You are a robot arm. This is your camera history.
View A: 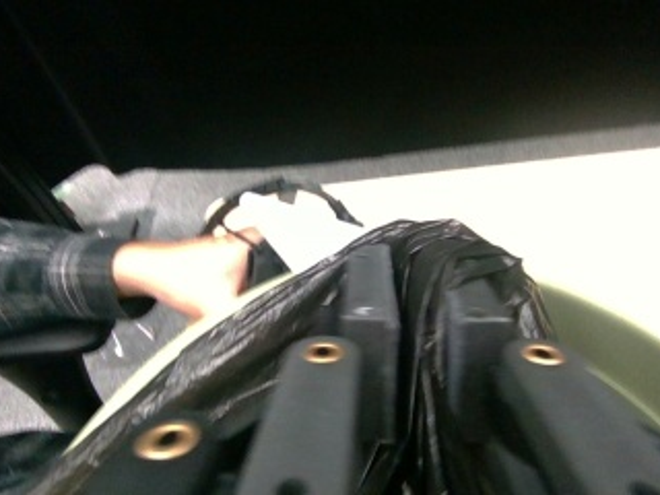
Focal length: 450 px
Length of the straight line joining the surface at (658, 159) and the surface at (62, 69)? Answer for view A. Just about 1266 millimetres.
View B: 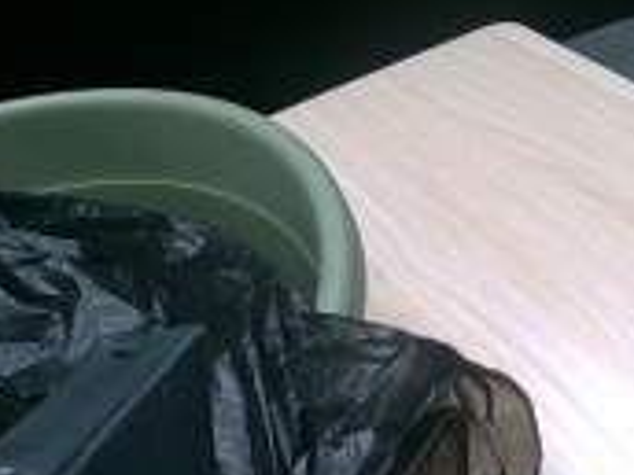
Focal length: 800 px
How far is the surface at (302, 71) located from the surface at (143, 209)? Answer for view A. It comes to 785 millimetres.
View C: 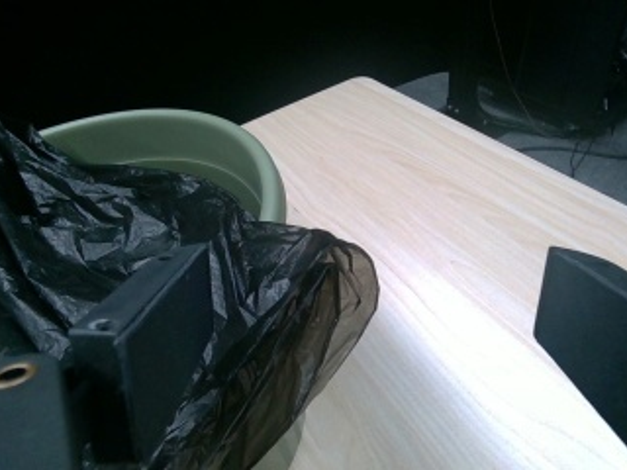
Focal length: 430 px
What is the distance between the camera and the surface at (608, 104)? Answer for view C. The depth is 1514 millimetres.
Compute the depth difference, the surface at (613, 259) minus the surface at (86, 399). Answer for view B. I'd say 372 millimetres.
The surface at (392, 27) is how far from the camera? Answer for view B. Estimated at 1454 millimetres.
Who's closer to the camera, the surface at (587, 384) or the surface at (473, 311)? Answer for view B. I'd say the surface at (587, 384).
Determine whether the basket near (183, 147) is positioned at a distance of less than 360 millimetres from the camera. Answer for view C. Yep.
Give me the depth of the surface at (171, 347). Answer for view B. 84 millimetres, roughly.
